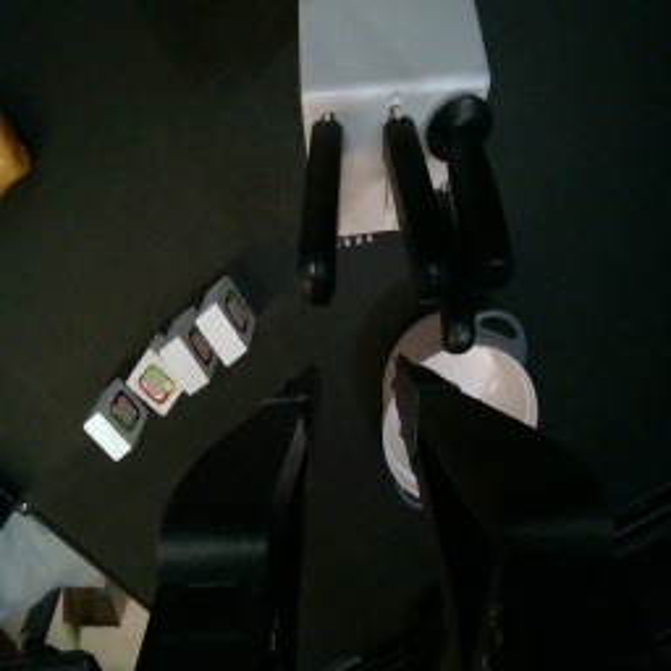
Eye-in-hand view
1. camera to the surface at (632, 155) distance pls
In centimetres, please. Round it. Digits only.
29
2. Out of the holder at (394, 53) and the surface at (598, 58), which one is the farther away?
surface at (598, 58)
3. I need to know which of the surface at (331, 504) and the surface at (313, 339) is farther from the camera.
surface at (331, 504)
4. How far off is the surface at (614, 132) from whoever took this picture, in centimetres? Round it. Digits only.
28
